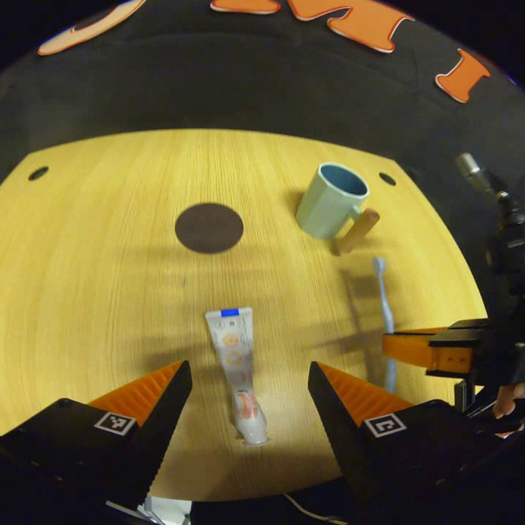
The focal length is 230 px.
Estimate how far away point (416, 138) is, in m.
0.441
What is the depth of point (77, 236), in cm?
26.3
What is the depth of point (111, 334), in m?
0.214
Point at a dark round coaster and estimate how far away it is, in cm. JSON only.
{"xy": [208, 227], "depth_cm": 31.2}
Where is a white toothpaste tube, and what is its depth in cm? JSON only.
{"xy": [236, 371], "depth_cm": 21.0}
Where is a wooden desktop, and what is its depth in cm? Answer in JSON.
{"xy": [90, 292], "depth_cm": 23.0}
